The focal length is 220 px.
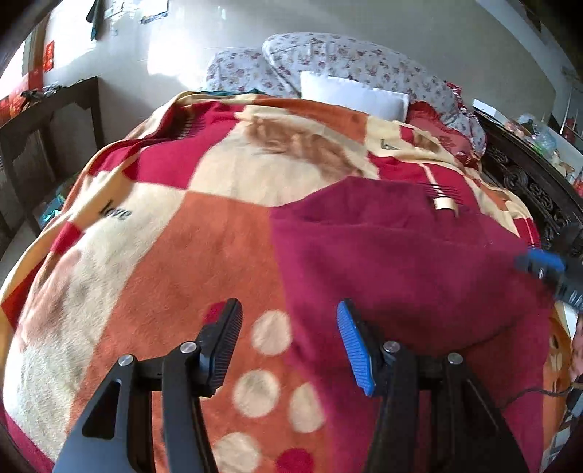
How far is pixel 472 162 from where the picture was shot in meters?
0.617

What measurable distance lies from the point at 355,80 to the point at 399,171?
22.21 inches

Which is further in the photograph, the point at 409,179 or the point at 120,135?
the point at 120,135

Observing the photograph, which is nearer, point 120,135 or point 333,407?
point 333,407

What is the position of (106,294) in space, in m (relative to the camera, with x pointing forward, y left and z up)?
(0.141, 0.157, -0.043)

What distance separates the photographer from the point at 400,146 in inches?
16.40

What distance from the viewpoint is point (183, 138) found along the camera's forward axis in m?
0.354

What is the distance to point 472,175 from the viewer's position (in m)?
0.602

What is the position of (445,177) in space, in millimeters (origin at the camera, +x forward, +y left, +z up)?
(359, -314, 138)

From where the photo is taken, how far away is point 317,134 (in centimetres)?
33.6

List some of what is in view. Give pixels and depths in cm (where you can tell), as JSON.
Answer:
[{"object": "dark red garment", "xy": [401, 262], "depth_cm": 17.2}, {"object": "patterned blanket", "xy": [182, 255], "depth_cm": 18.6}, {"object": "carved dark headboard", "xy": [528, 182]}, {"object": "dark wooden table", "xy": [44, 131]}, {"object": "beige tag", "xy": [445, 204], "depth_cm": 24.5}, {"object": "white pillow", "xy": [353, 95], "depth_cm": 61.0}]

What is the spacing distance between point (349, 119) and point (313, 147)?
0.639 ft

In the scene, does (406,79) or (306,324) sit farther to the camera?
(406,79)

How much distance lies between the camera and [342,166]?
0.297 metres

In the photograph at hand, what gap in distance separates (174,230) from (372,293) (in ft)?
0.616

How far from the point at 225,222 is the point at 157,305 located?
10.2 centimetres

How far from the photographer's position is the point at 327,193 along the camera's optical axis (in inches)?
8.39

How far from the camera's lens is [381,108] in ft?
2.016
